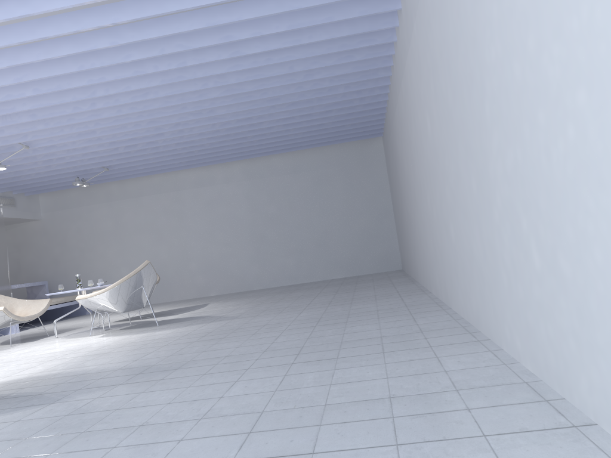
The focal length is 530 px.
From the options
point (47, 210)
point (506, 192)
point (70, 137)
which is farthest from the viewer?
point (47, 210)

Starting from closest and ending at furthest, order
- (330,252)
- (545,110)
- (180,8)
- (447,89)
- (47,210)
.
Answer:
(545,110)
(447,89)
(180,8)
(330,252)
(47,210)

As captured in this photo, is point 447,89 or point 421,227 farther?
point 421,227

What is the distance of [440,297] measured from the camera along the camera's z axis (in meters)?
4.70

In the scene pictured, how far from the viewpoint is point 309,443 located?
1.66 m

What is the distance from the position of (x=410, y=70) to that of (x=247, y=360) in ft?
8.84

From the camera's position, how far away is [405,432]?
1633mm

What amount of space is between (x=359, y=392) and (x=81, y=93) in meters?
4.57

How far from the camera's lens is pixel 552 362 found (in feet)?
5.90

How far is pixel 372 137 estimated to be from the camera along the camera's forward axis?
31.4 feet

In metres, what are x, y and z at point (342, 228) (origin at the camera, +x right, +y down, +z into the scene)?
(0.70, -0.01, 10.04)

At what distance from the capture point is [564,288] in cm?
158

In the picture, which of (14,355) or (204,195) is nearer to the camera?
(14,355)

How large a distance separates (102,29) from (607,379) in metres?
4.26

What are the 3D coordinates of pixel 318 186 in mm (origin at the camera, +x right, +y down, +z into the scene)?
(245, -804, 10113)

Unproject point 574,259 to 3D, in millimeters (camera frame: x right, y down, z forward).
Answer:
(748, 84, 1469)

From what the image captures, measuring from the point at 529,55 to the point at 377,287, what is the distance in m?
5.47

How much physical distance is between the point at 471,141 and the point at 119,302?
457cm

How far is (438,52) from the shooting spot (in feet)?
9.89

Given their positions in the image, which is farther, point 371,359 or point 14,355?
point 14,355

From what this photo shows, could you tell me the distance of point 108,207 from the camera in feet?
34.8

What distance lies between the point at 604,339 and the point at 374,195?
870cm

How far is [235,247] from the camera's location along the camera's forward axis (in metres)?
10.3
